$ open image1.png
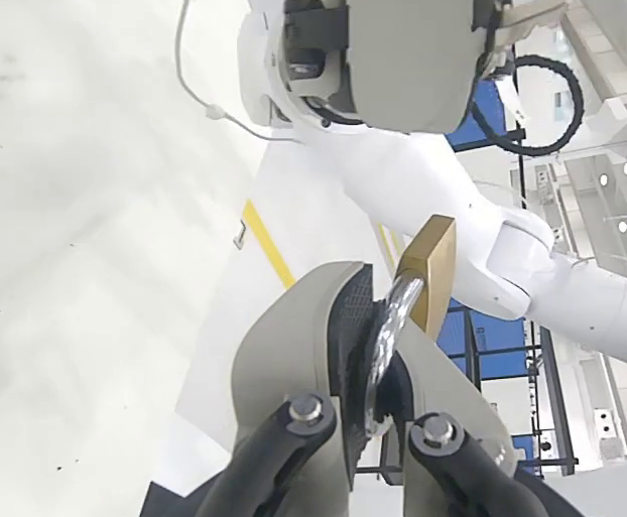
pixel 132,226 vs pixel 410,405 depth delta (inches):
10.3
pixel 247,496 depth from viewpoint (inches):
3.0
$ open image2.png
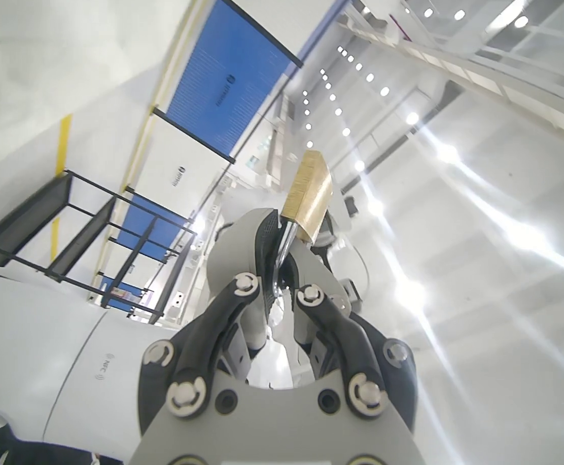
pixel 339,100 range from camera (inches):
304.7
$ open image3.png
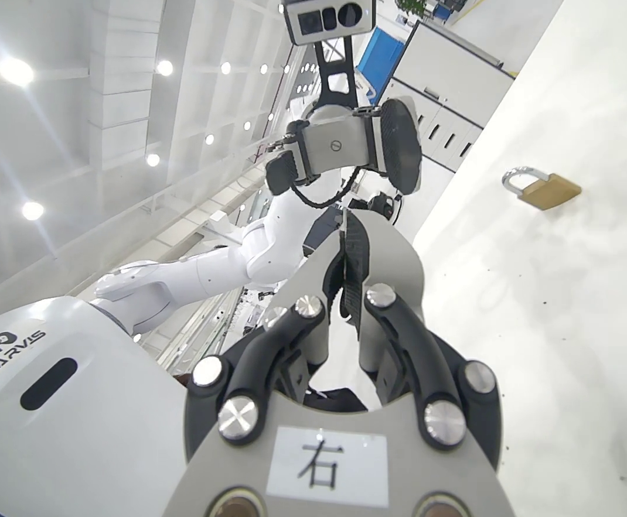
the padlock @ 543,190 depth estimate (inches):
9.8
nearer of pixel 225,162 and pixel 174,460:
pixel 174,460
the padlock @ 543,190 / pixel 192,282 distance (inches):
23.7
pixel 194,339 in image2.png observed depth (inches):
2.8
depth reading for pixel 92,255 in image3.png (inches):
171.6
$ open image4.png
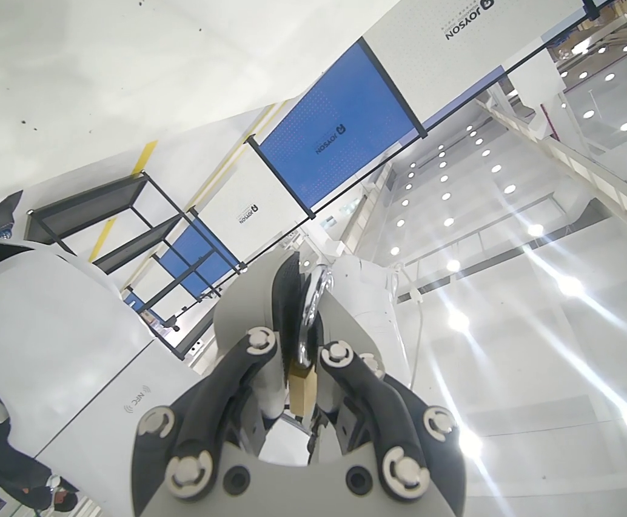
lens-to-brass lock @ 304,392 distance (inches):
4.9
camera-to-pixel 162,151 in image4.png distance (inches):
81.7
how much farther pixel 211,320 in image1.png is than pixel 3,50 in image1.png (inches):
53.8
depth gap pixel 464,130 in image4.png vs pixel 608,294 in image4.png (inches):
125.9
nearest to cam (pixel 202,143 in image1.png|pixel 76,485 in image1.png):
pixel 76,485 in image1.png
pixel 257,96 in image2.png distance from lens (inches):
111.2
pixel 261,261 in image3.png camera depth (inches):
21.4
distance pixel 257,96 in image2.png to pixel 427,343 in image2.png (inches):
200.0
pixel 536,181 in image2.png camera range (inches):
153.8
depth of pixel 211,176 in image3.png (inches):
234.8
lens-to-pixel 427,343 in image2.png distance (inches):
176.2
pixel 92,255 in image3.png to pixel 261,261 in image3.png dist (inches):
198.9
